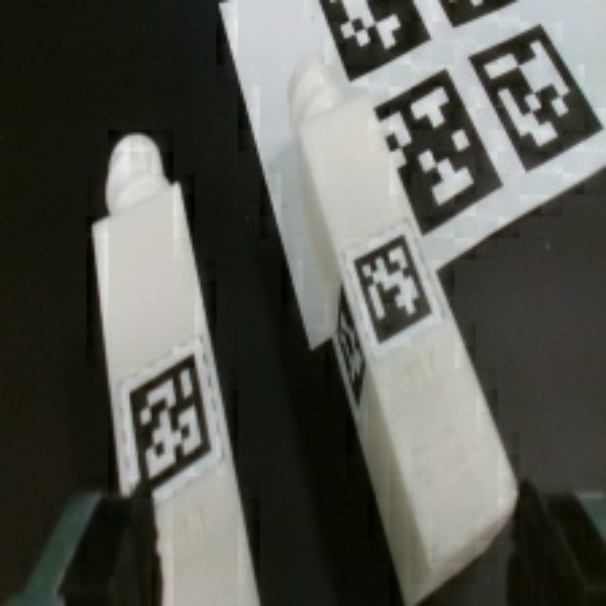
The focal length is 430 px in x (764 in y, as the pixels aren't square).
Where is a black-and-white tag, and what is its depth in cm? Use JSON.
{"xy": [171, 431], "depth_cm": 12.5}
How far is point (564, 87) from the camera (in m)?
0.22
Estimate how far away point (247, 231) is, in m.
0.18
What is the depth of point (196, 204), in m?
0.19
